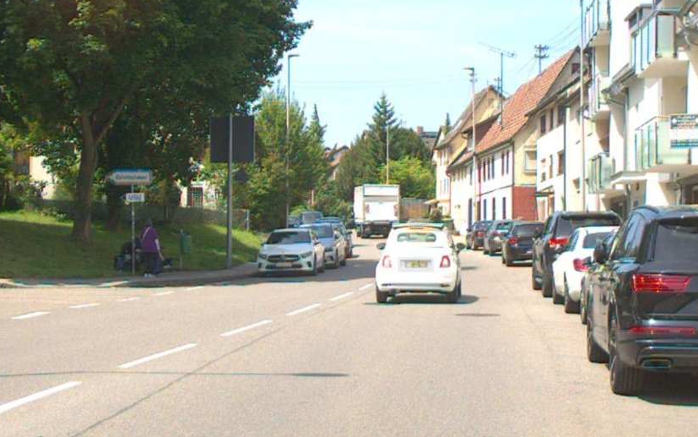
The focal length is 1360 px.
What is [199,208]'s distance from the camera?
194 feet

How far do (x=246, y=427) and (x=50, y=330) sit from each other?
10.4 m

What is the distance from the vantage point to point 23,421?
33.9 feet

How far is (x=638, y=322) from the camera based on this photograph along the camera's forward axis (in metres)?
12.3

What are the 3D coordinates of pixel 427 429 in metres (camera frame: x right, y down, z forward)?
(0.59, 1.50, 10.22)

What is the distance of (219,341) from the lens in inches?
697

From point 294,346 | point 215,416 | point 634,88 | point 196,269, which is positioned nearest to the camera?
point 215,416

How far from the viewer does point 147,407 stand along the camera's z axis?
37.2 feet

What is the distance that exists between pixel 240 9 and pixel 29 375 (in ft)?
94.1

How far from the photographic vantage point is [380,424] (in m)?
10.5

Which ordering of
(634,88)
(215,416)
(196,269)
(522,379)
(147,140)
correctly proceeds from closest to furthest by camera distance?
(215,416) < (522,379) < (196,269) < (634,88) < (147,140)

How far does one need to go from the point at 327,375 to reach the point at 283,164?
5967 cm

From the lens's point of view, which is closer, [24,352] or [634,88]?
[24,352]

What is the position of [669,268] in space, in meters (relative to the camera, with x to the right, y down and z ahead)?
(2.81, 0.42, 12.05)

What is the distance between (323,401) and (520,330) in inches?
332

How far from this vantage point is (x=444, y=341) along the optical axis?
58.7ft

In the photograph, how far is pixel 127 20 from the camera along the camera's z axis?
35.9 metres

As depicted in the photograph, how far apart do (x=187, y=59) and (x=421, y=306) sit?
641 inches

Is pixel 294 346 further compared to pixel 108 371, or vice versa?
pixel 294 346

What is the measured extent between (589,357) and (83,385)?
620 centimetres

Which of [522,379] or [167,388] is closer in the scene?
[167,388]

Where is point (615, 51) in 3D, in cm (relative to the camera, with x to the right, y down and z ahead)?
(974, -578, 4998)

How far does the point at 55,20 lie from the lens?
35582 millimetres
